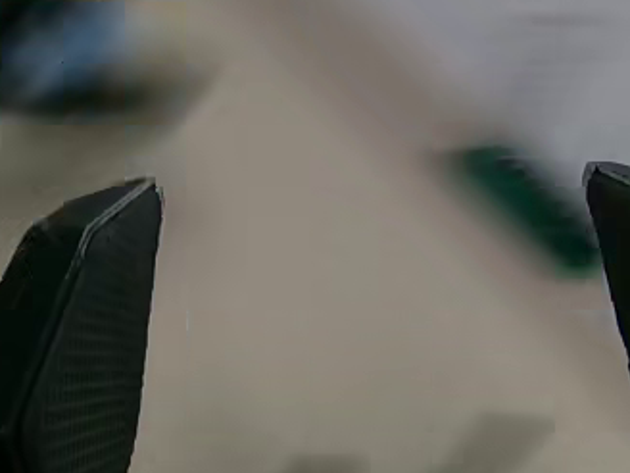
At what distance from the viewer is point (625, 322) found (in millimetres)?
94

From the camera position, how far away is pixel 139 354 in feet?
0.301

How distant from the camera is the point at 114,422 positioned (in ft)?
0.267

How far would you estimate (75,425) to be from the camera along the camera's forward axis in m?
0.070

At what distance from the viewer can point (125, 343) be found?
8.6 cm

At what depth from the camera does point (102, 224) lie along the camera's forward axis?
8.1 centimetres

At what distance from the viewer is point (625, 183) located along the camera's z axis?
94 mm

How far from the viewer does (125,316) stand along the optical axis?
0.282 feet

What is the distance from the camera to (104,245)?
7.9 cm
